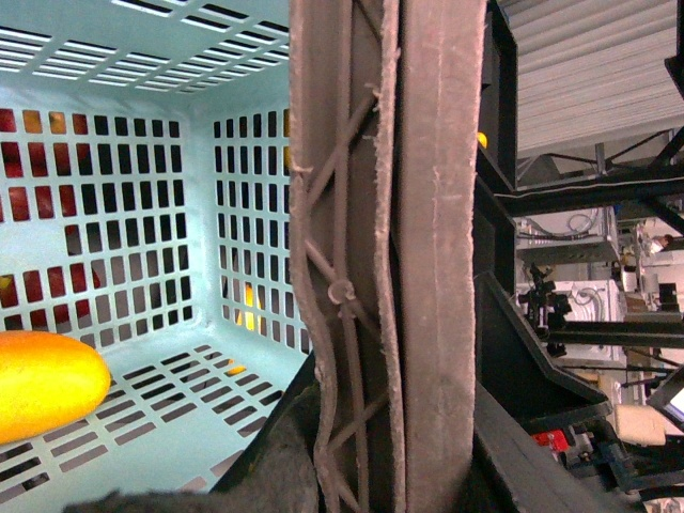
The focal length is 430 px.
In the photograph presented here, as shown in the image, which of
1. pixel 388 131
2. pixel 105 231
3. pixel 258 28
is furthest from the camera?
pixel 105 231

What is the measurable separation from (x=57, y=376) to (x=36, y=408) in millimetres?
19

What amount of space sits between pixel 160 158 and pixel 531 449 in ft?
1.092

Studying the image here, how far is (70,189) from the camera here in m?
0.288

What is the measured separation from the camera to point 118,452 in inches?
9.91

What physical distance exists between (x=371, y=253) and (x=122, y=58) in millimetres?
231

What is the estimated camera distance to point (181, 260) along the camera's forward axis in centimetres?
36.4

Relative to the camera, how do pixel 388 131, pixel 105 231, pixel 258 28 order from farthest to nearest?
1. pixel 105 231
2. pixel 258 28
3. pixel 388 131

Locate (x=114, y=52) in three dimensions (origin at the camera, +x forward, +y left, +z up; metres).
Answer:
(0.224, 0.120, 0.111)

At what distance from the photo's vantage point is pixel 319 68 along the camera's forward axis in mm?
72

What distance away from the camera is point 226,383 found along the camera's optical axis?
0.316 metres

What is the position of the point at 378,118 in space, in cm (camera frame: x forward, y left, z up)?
(7.1, -0.6, 2.4)

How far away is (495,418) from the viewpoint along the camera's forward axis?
0.246ft

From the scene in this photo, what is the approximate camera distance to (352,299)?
0.074 meters

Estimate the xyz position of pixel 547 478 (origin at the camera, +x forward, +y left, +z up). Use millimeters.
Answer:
(63, -31, -32)

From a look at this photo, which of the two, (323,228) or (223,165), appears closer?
(323,228)

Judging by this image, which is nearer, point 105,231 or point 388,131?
point 388,131

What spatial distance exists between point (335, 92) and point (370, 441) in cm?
6.1

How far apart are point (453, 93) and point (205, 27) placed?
0.590ft

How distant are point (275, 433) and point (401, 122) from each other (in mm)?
55

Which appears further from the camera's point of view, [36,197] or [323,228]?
[36,197]

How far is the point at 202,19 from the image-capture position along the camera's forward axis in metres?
0.200

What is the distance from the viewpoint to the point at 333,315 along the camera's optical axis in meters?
0.076
